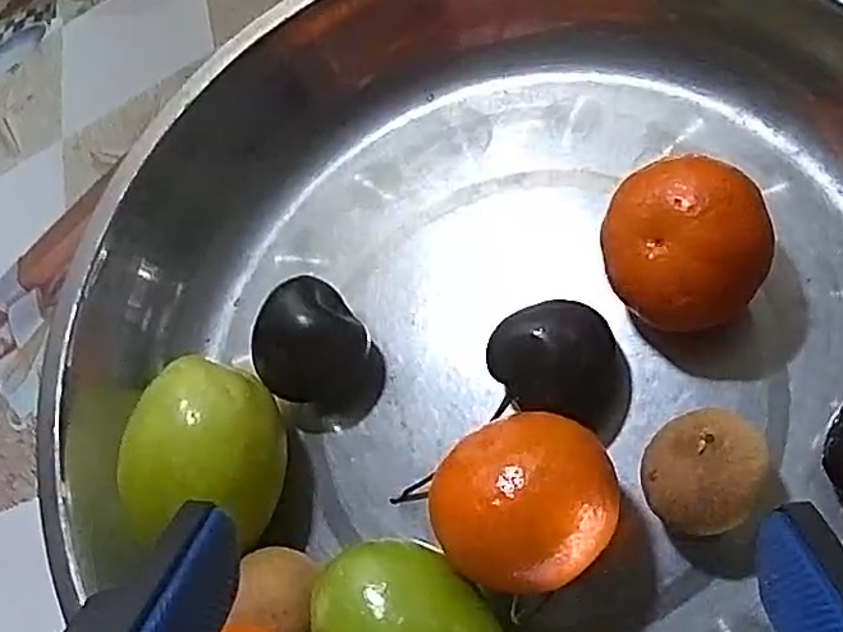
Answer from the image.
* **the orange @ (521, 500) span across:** 3.5 centimetres.
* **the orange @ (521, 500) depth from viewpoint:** 13.6 centimetres.
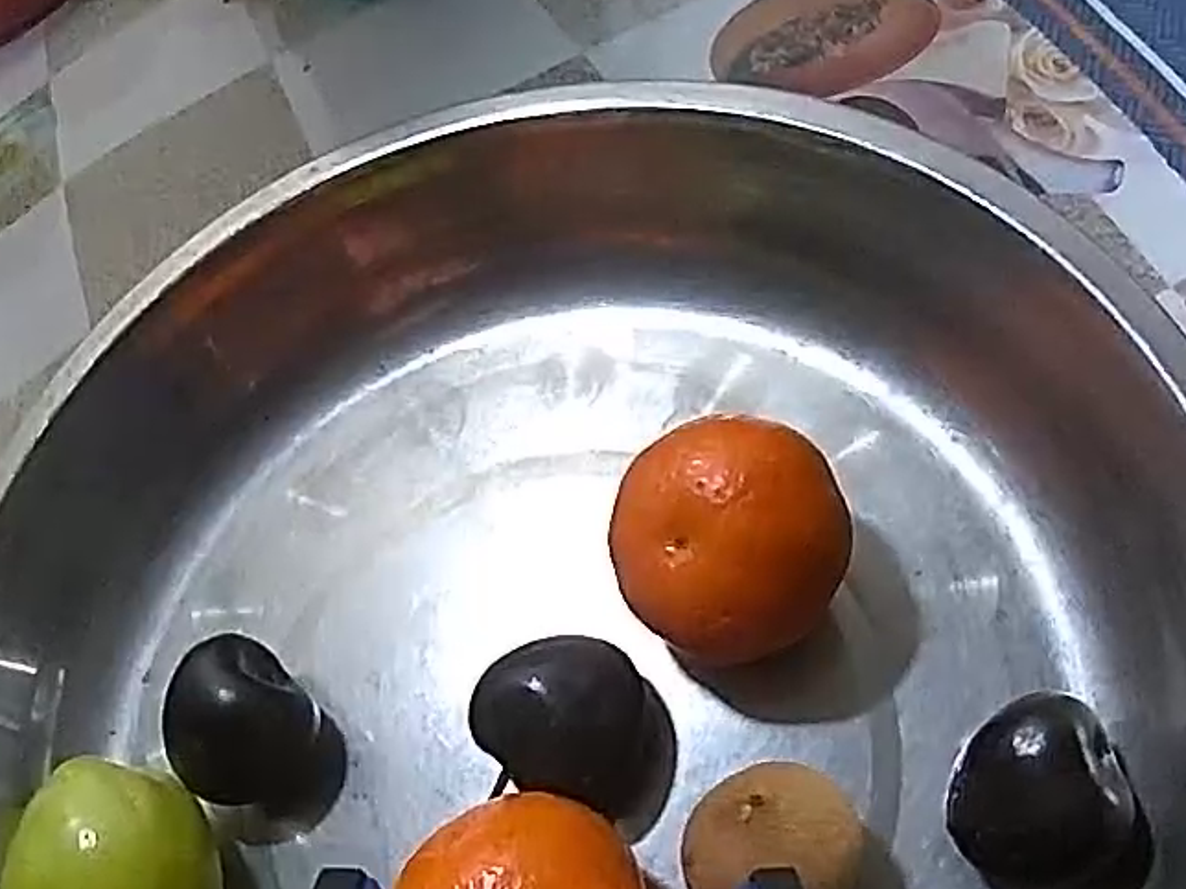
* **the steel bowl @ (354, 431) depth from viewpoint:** 21.6 centimetres.
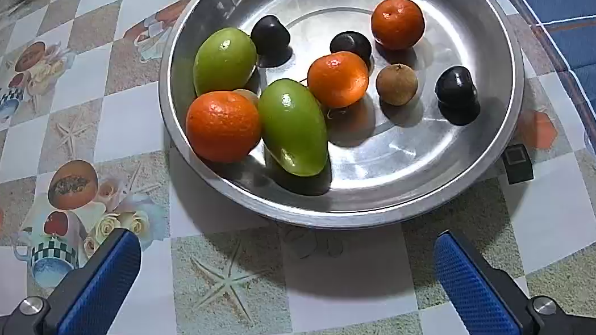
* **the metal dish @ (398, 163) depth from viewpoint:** 19.4 centimetres.
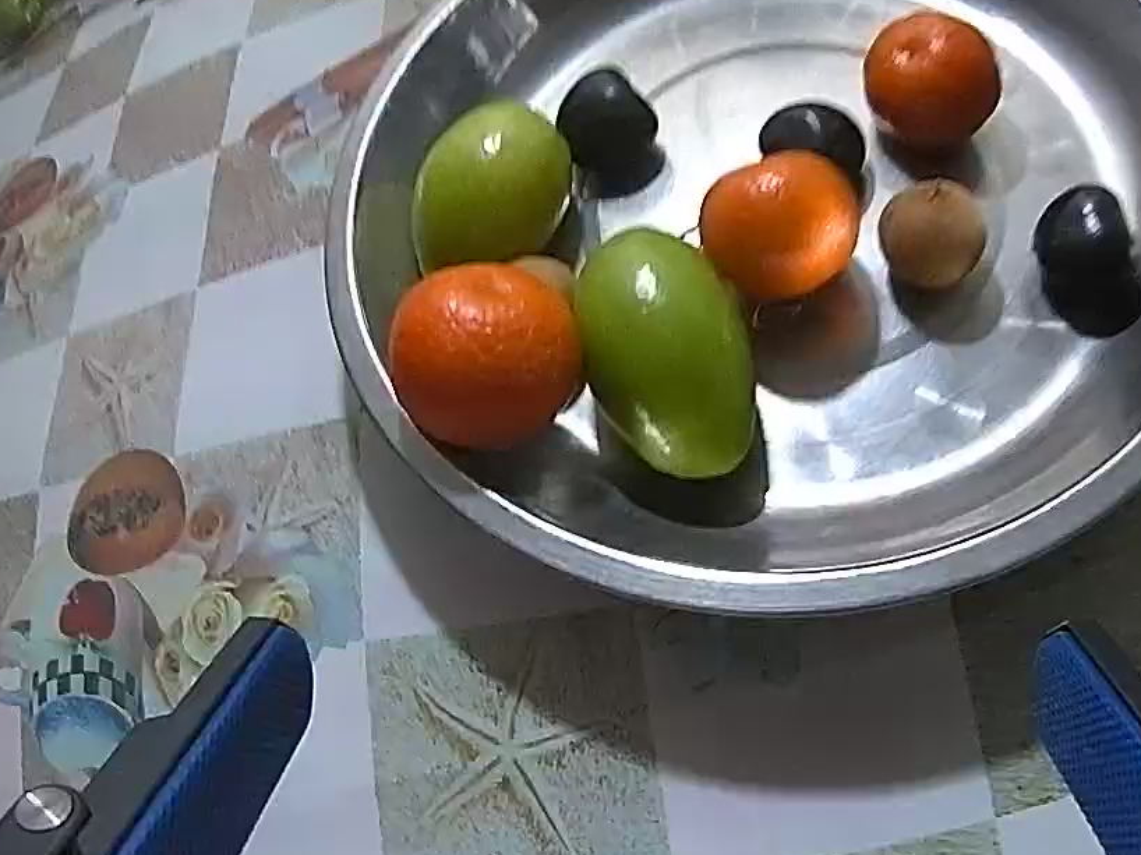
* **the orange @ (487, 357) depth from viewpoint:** 16.0 centimetres.
